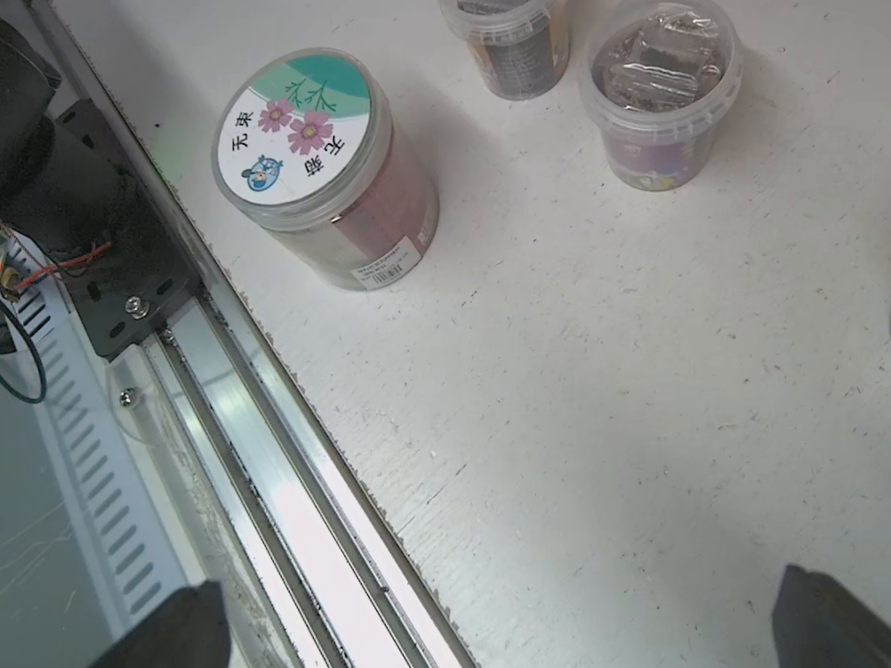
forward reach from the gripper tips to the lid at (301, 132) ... 0.187 m
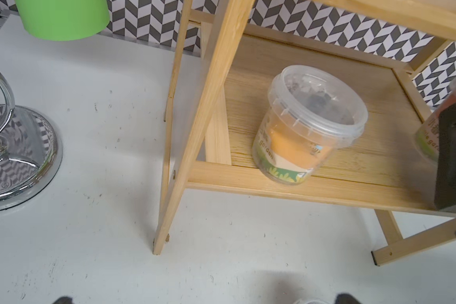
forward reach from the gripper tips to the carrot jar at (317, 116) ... 0.096 m
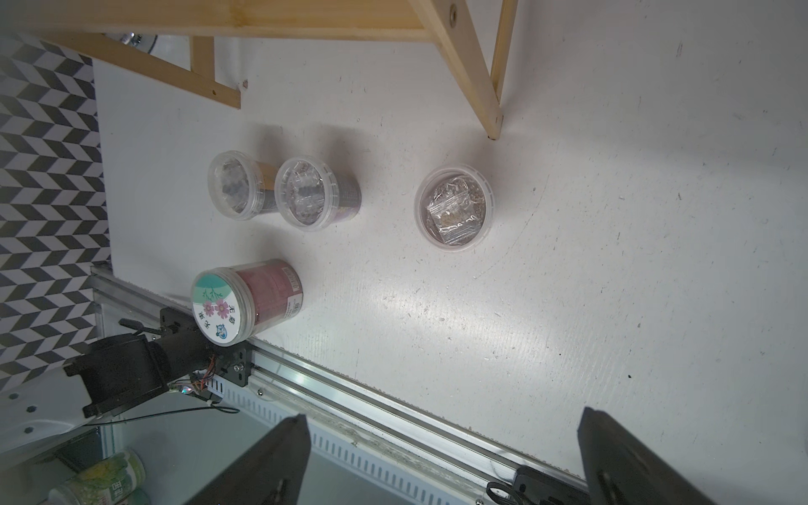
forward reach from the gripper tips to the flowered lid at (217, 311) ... 0.190 m
